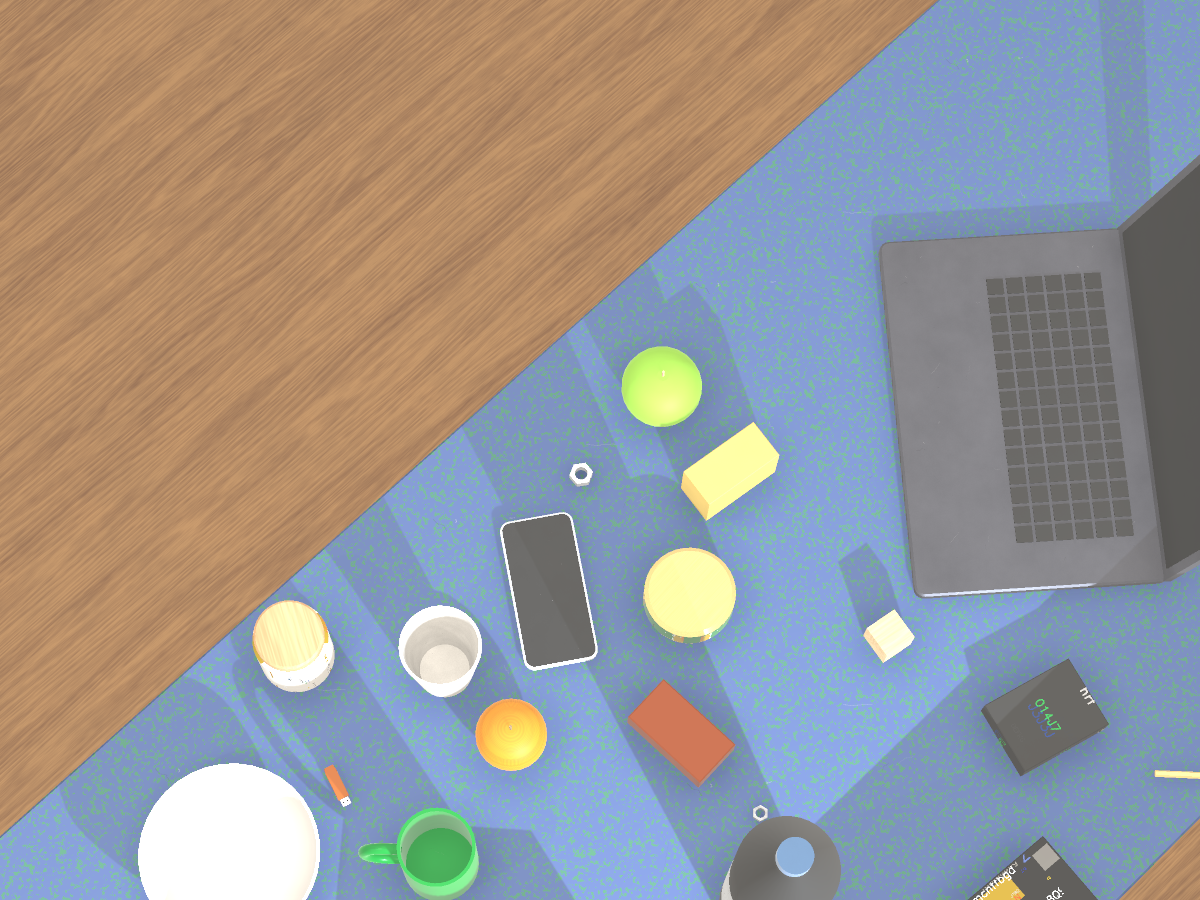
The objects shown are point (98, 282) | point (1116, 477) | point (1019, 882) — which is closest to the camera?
point (1019, 882)

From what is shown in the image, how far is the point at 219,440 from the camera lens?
3.40 metres

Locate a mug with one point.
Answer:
(431,854)

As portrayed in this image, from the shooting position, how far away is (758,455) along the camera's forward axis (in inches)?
100.87

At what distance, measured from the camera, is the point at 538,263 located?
347.6 centimetres

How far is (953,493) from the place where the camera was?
260.3 centimetres

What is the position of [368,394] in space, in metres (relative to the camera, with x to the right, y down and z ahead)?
(-0.287, -0.069, 3.424)

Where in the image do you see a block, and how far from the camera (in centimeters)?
[681,733], 251.6 centimeters

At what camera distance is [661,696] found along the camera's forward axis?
2.53 meters

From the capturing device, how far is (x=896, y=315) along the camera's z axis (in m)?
2.65

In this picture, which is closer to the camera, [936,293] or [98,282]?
[936,293]

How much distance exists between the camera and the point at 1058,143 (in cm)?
271.8

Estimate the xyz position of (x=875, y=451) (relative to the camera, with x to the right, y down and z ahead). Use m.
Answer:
(0.262, 0.001, 2.626)

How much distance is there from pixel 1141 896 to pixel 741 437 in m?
1.02

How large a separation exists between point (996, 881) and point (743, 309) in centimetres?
60.1

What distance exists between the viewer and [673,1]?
358.1 centimetres

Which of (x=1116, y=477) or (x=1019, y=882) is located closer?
(x=1019, y=882)

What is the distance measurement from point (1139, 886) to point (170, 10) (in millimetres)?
1639

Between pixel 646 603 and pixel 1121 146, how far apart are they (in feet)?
2.19
